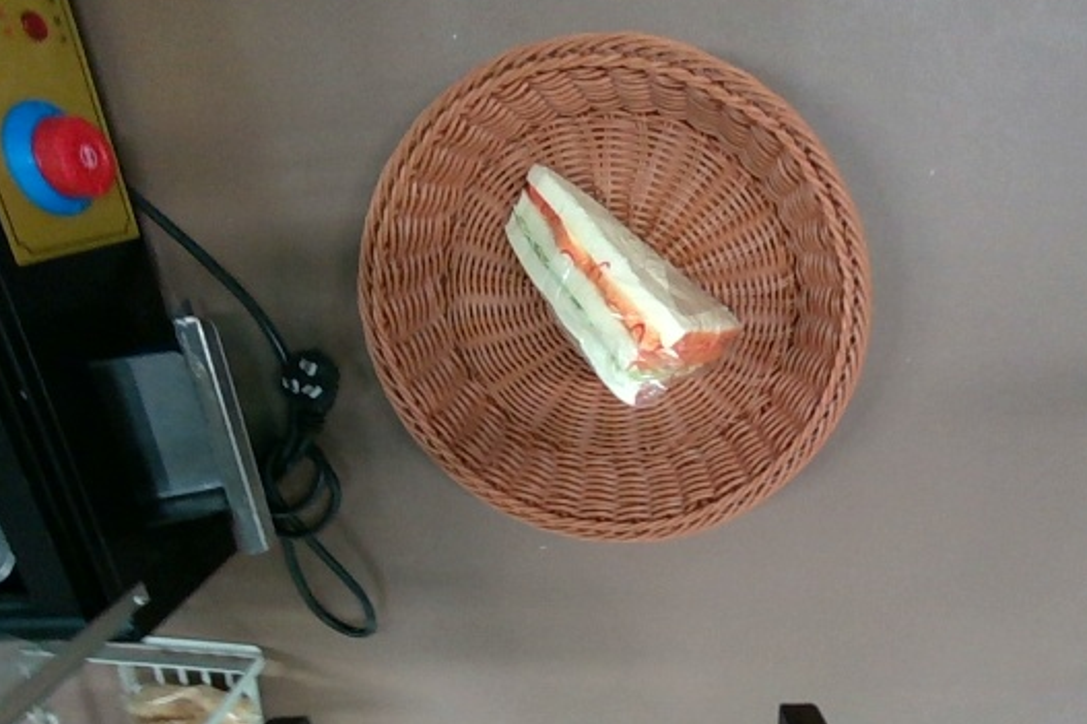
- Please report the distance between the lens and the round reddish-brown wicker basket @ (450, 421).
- 49.5 cm.
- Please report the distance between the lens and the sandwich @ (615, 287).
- 40.5 cm.
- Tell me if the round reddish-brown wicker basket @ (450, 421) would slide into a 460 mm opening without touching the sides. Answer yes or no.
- Yes.
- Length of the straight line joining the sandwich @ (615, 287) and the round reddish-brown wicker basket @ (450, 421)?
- 15.5 cm.
